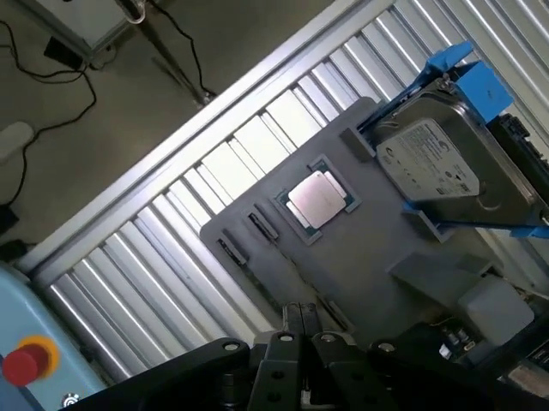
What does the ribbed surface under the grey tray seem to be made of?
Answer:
Shiny metal, probably aluminium
Which is closer to where the photo was taken from, the CPU chip located at (319, 198) or point (533, 152)?
Answer:
point (533, 152)
Is distance camera to the silver hard drive located at (437, 167) smaller than 11 inches?
Answer:
Yep.
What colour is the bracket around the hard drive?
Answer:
The bracket around the hard drive is blue.
closer to camera: point (87, 331) or point (45, 153)?
Answer:
point (87, 331)
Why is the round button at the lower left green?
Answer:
The round button at the lower left is red, not green.
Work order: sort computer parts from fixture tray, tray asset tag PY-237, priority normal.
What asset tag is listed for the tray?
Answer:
PY-237
